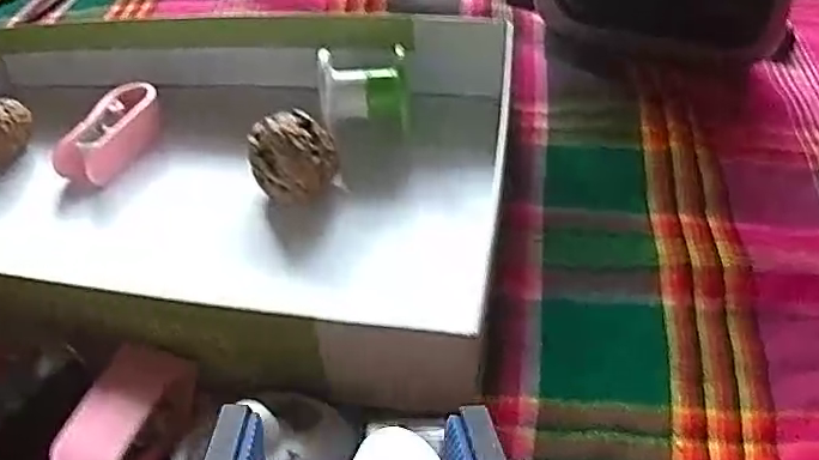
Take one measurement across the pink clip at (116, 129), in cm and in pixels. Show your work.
Real span ≈ 4.8 cm
Edge pixels: (68, 178), (156, 90)
Span in pixels = √((156 - 68)² + (178 - 90)²) = 124 px
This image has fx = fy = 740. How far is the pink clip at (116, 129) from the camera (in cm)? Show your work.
Depth = focal length · real span / span in pixels = 740 · 4.8 / 124 = 28.6 cm
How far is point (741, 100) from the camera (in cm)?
27.2
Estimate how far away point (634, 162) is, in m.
0.250
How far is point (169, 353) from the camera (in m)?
0.187
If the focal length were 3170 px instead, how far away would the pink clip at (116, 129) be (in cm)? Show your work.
Depth = focal length · real span / span in pixels = 3170 · 4.8 / 124 = 122.7 cm
